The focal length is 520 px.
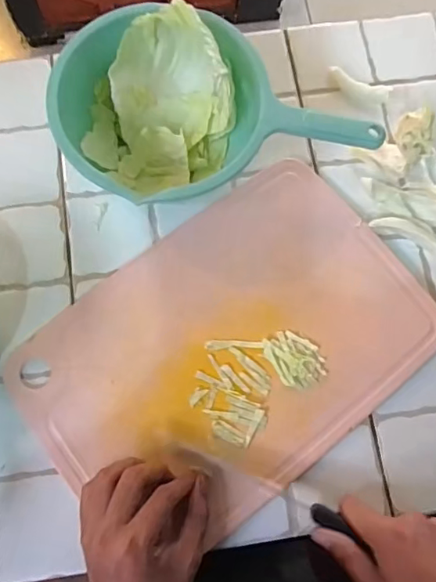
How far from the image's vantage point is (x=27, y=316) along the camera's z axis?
47.6cm

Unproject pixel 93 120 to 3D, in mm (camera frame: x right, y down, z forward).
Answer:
(-119, -163, 499)

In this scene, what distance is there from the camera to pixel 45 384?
17.97 inches

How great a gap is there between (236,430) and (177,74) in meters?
0.340

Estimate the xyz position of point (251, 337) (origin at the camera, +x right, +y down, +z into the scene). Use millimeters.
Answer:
(30, 42, 472)

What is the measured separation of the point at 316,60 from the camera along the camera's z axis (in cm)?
56.0

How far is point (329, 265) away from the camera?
0.487 m

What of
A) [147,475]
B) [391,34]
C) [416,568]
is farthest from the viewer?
[391,34]

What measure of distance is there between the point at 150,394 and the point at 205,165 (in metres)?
0.224

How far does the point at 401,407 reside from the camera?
0.462 m

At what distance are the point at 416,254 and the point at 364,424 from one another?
170 millimetres

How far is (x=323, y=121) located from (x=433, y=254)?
6.49 inches

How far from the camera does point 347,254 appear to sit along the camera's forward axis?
490 millimetres

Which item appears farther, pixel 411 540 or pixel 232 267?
pixel 232 267

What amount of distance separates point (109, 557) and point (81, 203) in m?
0.312

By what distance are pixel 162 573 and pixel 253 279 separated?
0.822ft

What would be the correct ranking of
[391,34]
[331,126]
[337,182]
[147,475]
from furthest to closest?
[391,34] > [337,182] > [331,126] > [147,475]

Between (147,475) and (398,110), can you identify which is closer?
(147,475)

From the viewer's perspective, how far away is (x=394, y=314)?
1.570 ft

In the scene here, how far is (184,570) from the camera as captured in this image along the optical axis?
0.388 meters

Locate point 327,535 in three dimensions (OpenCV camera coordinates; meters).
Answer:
(0.084, 0.188, 0.406)

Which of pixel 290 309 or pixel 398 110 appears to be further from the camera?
pixel 398 110

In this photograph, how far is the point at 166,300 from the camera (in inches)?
18.82
